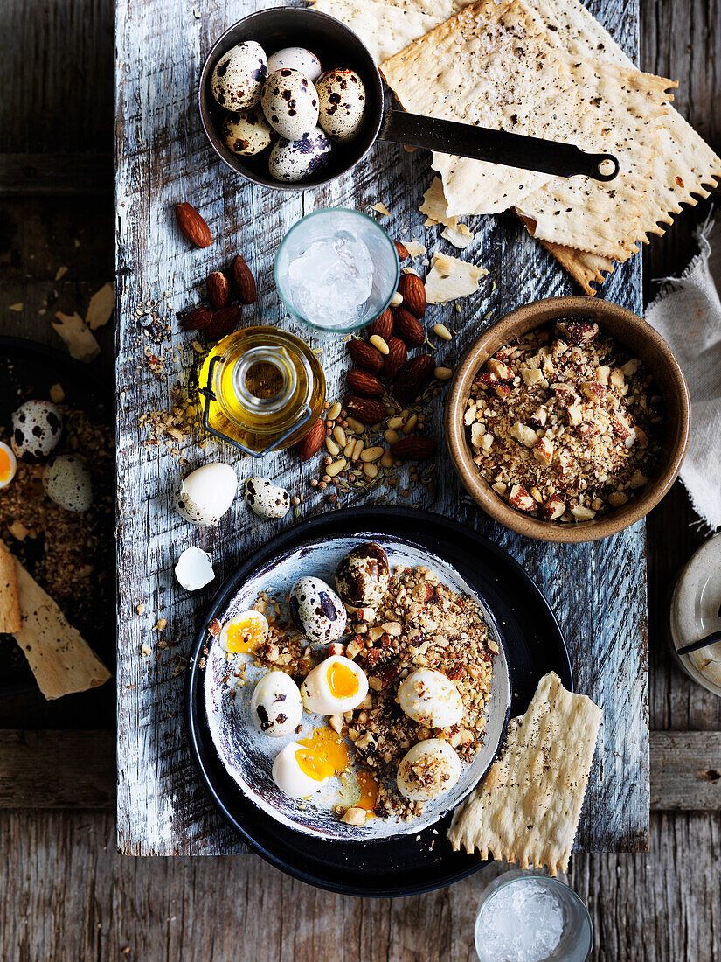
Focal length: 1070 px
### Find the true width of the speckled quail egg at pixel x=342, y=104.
2.1 cm

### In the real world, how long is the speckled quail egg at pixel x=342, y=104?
3.3 cm

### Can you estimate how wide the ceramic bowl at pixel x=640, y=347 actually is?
11.5 cm

